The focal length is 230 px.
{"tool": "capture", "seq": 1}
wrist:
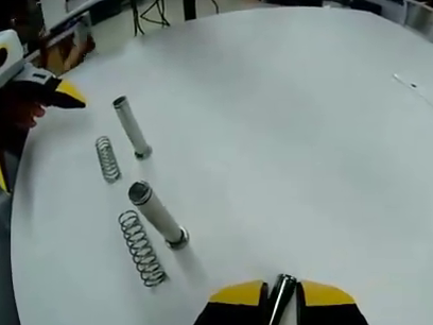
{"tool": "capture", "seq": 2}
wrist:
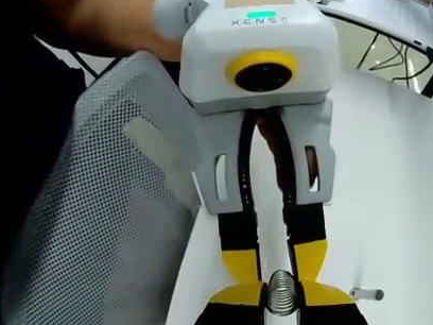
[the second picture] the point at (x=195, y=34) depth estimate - 7.3 centimetres
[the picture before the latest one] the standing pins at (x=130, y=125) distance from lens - 16.9 centimetres
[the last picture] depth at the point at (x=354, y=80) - 36.7 centimetres
